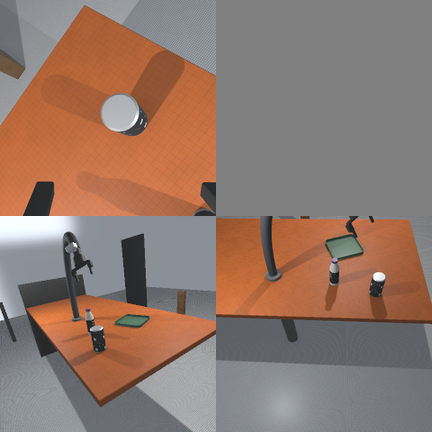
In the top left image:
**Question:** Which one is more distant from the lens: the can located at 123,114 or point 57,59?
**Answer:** From the camera's viewpoint, the farther of the can located at 123,114 and point 57,59 is point 57,59.

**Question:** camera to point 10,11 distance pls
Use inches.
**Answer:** Measured from the camera, point 10,11 is 64.9 inches away.

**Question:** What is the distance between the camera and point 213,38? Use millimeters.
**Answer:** Relative to the camera, point 213,38 sits at a depth of 1200 millimeters.

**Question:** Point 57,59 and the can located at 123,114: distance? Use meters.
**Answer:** The estimated distance from the can located at 123,114 to point 57,59 is 0.291 meters.

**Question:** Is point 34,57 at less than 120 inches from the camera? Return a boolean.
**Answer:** True

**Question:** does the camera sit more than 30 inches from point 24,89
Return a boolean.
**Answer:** True

